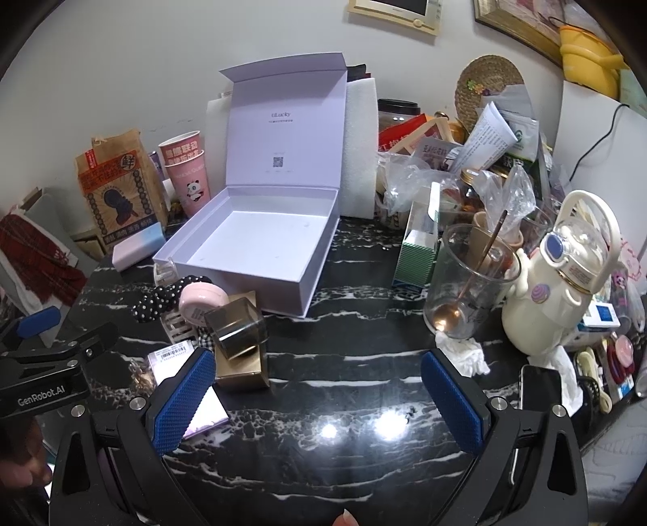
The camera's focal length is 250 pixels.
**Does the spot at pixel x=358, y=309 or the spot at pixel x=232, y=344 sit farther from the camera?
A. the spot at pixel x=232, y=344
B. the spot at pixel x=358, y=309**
B. the spot at pixel x=358, y=309

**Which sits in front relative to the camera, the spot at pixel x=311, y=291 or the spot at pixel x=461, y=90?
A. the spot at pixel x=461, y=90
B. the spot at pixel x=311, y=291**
B. the spot at pixel x=311, y=291

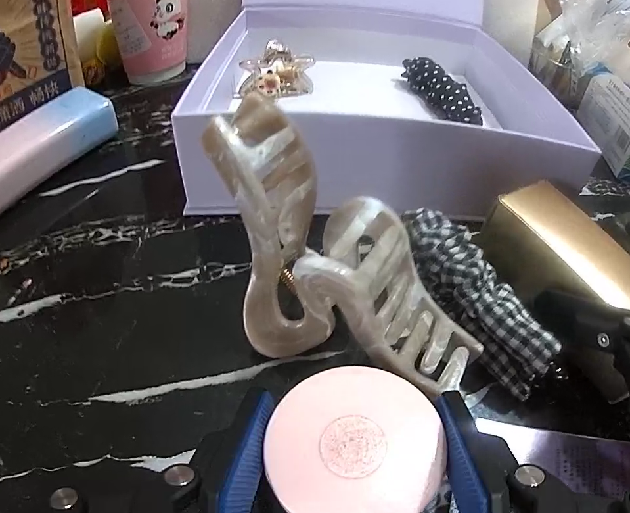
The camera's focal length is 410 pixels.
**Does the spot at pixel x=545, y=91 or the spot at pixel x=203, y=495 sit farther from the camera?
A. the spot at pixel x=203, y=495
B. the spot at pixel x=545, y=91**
B. the spot at pixel x=545, y=91

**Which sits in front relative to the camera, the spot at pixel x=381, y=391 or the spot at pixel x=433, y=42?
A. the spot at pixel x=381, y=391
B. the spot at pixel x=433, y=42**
A. the spot at pixel x=381, y=391

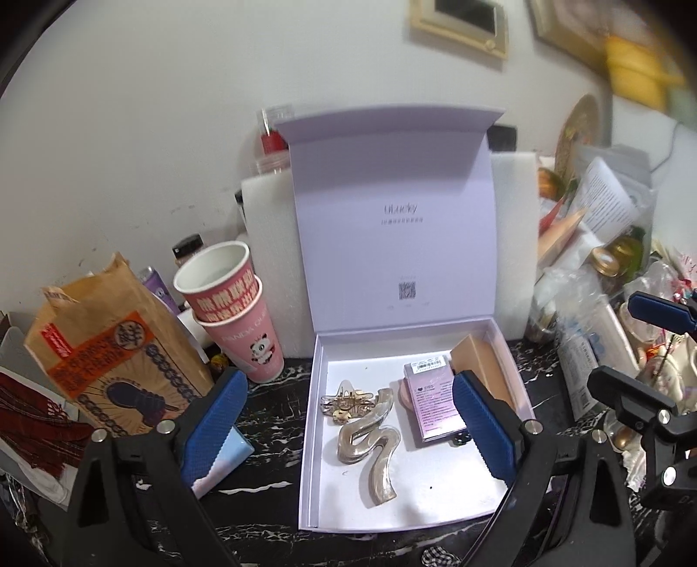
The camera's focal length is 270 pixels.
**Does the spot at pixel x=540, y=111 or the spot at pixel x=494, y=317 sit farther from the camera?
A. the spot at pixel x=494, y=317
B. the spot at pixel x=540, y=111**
B. the spot at pixel x=540, y=111

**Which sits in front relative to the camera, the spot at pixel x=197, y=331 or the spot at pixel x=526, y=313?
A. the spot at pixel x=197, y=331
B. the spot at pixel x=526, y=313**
B. the spot at pixel x=526, y=313

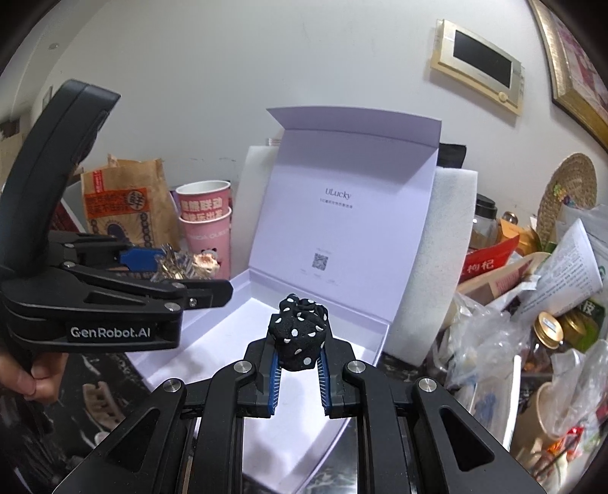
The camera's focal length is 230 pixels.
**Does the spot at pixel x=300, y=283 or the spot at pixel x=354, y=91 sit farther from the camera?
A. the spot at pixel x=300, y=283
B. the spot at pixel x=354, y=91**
B. the spot at pixel x=354, y=91

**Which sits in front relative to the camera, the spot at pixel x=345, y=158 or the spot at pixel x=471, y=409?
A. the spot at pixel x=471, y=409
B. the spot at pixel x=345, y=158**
A. the spot at pixel x=471, y=409

